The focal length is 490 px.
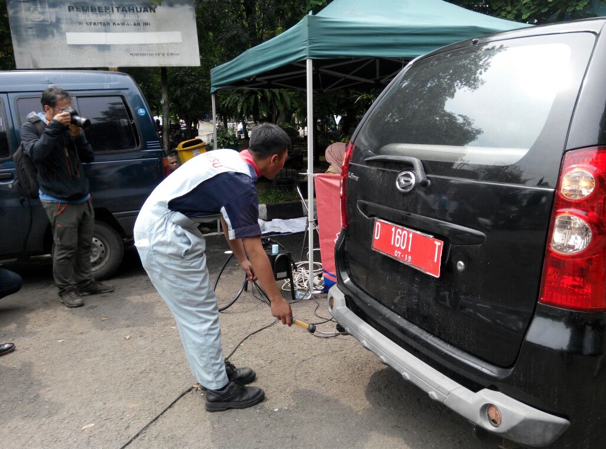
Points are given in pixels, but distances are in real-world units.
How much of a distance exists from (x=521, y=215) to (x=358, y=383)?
1642 mm

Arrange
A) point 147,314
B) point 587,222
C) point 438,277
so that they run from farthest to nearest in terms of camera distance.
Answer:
point 147,314
point 438,277
point 587,222

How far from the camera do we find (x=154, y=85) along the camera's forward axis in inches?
516

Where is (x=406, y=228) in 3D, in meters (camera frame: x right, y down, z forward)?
(0.44, 0.02, 2.10)

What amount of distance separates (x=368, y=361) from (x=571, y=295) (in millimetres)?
1783

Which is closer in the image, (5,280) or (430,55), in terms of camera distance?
(430,55)

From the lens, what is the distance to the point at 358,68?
6.59 m

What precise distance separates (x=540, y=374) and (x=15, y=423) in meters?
2.59

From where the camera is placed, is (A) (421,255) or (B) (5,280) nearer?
(A) (421,255)

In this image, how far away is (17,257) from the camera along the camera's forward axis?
15.0 feet

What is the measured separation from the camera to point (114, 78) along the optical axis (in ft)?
15.7

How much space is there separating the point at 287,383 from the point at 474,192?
1.74 m

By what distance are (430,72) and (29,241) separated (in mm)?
3885

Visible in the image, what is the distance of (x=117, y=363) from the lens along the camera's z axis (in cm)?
323

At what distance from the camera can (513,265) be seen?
5.42 ft

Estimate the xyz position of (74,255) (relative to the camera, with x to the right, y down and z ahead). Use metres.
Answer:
(-2.02, 0.27, 4.30)

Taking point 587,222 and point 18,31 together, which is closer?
point 587,222

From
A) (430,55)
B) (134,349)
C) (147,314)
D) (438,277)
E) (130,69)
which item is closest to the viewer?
(438,277)

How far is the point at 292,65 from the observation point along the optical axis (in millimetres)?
5738

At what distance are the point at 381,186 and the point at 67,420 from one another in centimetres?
208

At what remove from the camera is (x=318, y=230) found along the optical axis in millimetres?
4184

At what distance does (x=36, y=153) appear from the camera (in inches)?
150

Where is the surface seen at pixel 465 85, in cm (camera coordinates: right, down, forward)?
(69, -59, 209)
